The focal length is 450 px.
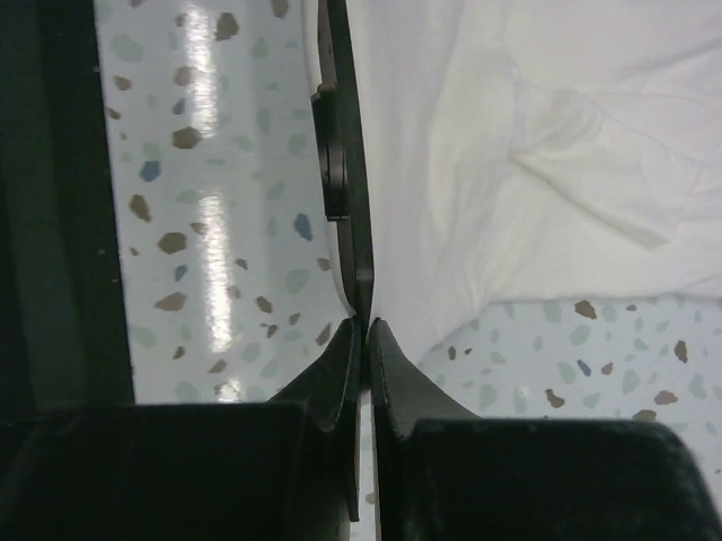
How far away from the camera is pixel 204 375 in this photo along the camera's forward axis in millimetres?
309

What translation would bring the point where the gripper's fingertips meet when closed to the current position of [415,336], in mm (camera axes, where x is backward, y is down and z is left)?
(-157, 23, -33)

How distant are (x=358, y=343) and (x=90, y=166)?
0.854 ft

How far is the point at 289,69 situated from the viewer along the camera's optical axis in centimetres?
29.9

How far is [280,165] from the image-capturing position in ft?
0.996

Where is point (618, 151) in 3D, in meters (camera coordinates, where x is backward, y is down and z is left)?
(-0.324, -0.093, -0.184)

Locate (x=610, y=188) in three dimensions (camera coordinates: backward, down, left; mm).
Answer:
(-325, -66, -178)

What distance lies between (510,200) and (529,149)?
0.123 ft

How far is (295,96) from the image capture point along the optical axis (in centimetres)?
30.1

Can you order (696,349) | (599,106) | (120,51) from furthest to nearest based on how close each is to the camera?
(696,349)
(599,106)
(120,51)

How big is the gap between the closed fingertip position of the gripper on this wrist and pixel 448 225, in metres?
0.168

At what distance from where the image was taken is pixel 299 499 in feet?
0.131

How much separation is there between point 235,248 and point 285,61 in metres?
0.131

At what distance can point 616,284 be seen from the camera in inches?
13.32

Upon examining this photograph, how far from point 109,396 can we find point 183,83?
0.710ft

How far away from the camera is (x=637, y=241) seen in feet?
1.101

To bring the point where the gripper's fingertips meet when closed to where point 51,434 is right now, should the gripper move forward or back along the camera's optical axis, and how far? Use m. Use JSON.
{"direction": "back", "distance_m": 0.117}

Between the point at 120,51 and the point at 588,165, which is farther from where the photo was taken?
the point at 588,165

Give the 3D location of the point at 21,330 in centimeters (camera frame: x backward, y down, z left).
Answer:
(-28.7, 3.5, 22.8)

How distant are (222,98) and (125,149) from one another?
72 millimetres

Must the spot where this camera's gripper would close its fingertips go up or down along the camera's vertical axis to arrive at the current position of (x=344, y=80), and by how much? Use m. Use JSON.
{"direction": "up", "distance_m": 0.080}

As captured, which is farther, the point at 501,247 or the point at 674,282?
the point at 674,282

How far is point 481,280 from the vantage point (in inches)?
12.50

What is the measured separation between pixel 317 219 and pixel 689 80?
0.301 metres

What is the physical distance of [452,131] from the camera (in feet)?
0.961

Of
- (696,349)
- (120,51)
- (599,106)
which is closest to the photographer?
(120,51)

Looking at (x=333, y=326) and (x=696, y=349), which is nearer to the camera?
(x=333, y=326)
